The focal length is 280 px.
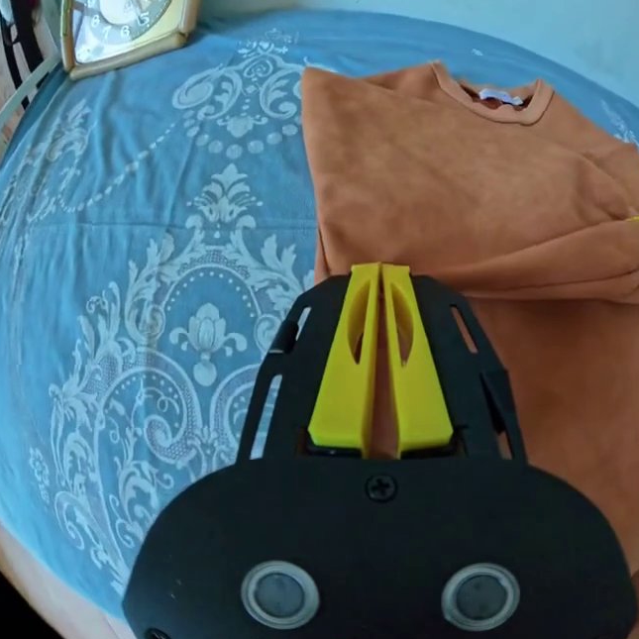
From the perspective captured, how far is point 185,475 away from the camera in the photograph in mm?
224

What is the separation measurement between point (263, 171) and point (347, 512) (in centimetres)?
32.8

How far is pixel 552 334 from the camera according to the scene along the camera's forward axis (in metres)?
0.214

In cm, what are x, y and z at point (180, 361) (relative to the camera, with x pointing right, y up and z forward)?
(-13.0, -4.1, 24.9)

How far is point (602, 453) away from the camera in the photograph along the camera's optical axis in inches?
7.16

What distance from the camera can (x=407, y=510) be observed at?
48 millimetres

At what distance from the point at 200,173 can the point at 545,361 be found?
0.436 meters

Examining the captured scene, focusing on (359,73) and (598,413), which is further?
(359,73)

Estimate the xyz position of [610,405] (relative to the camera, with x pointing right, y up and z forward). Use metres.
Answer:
(0.313, -0.116, 0.192)

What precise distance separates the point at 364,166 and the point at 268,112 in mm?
191

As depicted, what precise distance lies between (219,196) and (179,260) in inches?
3.27

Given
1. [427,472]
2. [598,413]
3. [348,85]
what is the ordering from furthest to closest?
[348,85] → [598,413] → [427,472]

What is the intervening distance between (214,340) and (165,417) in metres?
0.087

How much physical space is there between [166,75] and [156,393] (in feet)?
1.819

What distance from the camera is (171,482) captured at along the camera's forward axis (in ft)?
0.730

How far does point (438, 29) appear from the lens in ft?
1.229

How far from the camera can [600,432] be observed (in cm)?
18.8

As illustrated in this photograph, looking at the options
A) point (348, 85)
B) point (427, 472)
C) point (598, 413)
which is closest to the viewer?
point (427, 472)

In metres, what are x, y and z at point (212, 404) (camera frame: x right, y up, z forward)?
(-0.096, -0.076, 0.239)

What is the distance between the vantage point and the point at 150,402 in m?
0.241

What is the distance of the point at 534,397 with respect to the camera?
0.673 ft

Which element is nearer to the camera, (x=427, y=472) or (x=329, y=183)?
(x=427, y=472)
